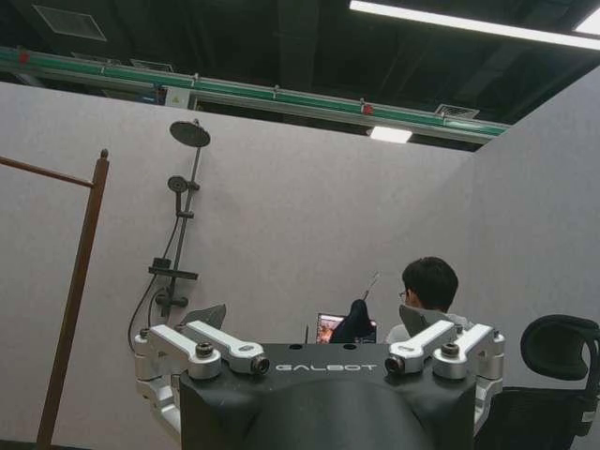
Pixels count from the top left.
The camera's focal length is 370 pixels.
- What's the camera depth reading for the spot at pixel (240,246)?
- 2.33 m
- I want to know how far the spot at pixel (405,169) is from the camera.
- 2.46 m
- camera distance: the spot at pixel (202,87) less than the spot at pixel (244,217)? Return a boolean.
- false
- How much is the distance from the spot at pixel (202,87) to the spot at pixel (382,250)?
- 2.98 m
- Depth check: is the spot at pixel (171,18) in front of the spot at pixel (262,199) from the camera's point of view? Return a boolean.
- false
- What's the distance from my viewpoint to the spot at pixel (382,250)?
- 2.37 m
